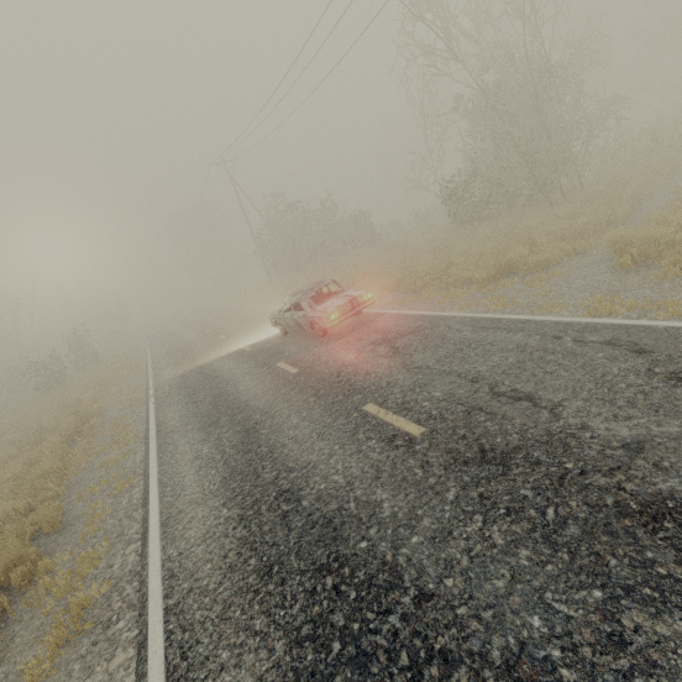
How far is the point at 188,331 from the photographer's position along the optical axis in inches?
1087

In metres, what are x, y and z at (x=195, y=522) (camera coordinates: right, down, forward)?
(-2.05, 2.53, 5.71)

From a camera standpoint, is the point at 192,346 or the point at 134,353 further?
the point at 134,353

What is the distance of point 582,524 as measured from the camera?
3.27 meters

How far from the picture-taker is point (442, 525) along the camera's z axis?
3.83m

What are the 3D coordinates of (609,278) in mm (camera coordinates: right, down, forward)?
(5544, -1313, 8142)

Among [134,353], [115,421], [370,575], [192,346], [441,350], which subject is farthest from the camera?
[134,353]

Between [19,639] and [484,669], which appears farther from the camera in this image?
[19,639]

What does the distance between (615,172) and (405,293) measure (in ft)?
40.9

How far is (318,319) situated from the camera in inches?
446

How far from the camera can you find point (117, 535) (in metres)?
6.63

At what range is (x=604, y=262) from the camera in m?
9.09

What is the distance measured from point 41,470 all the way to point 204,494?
6.73 m

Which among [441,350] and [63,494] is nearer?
[441,350]

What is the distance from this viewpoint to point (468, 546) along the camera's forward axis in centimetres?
352

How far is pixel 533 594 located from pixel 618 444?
69.9 inches

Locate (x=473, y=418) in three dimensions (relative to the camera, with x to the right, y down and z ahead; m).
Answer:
(1.70, 0.97, 5.15)

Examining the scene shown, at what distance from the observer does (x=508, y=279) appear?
10190mm

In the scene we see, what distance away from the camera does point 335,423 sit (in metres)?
6.54

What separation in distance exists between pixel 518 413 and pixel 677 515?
193 cm

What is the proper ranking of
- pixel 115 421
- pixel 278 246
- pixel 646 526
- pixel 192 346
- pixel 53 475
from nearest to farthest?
pixel 646 526
pixel 53 475
pixel 115 421
pixel 192 346
pixel 278 246
